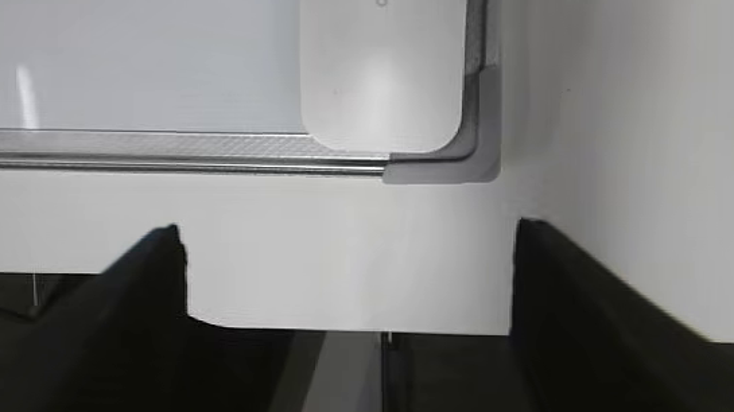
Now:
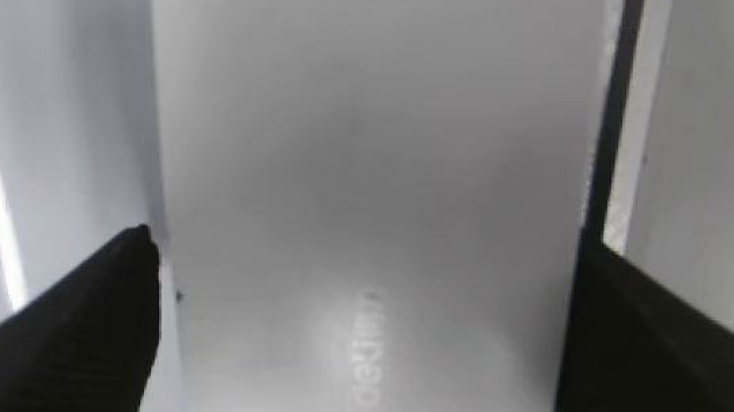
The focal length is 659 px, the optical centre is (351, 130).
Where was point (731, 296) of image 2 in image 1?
[573, 27]
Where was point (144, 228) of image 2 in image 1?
on the gripper
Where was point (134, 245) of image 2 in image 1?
on the gripper
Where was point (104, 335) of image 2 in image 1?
on the gripper
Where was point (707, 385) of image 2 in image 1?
on the gripper
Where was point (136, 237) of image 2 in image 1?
on the gripper
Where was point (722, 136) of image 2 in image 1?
out of view
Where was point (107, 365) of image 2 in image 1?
on the gripper
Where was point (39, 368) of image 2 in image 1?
on the gripper
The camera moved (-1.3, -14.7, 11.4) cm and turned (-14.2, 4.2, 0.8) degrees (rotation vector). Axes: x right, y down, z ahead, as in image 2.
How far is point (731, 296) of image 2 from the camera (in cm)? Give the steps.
Same point in image 1: (573, 27)
Lens distortion: small
Without the rotation = (573, 27) rotated by (14.2, -4.2, -0.8) degrees = (532, -149)
Disparity in y = -149 - 296 = -445 px
Pixels from centre = -149 - 130 = -279 px
Depth = (focal length * move down - pixels from centre * move ahead) / disparity = (659 * (-14.7) - (-279) * 11.4) / (-445) = (-9687.3 - (-3180.6)) / (-445) = -6506.7 / (-445) = 14.6 cm
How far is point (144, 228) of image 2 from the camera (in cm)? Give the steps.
Same point in image 1: it moves with the camera, so can't triangulate
Depth by eye ≈ 11.6 cm
